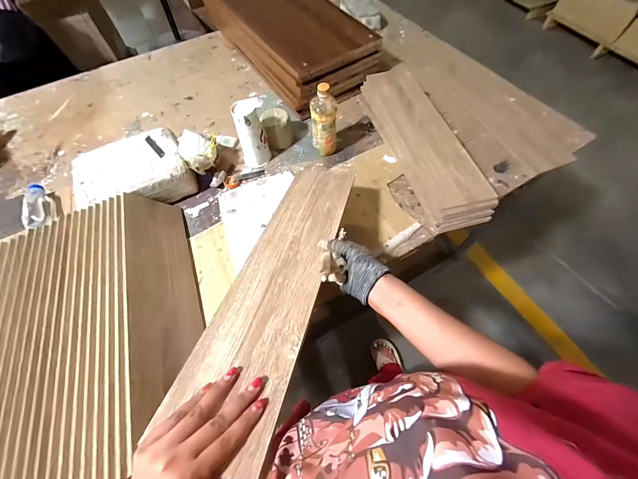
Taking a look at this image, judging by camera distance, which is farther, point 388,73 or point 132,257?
point 388,73

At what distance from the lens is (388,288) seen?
394mm

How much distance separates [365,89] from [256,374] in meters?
0.913

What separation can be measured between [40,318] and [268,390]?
2.300 feet

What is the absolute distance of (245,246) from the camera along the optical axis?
0.570 meters

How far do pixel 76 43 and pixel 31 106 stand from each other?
2.694 feet

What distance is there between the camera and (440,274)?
1.687m

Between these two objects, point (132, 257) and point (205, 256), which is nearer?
point (132, 257)

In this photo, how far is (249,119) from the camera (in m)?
0.701

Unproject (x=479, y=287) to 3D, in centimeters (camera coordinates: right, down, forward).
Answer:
(90.7, 27.3, 154.4)

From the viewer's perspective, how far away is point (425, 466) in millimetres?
167

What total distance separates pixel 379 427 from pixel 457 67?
1246 millimetres

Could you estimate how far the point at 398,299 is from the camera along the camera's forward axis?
38.9cm

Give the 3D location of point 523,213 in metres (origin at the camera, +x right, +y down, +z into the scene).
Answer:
(1.198, -0.150, 1.595)

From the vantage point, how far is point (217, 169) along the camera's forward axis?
819mm

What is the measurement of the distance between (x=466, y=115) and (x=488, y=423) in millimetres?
948

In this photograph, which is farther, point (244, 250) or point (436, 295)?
point (436, 295)

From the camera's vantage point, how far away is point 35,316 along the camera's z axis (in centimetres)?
65.8

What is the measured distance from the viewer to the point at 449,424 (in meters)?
0.182

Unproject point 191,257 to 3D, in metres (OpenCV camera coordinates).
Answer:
(-0.316, 0.044, 0.675)

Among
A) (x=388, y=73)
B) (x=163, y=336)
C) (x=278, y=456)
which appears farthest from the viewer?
(x=388, y=73)

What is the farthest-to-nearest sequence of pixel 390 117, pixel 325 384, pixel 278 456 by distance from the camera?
pixel 325 384 → pixel 390 117 → pixel 278 456

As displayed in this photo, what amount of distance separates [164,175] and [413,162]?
0.640 meters
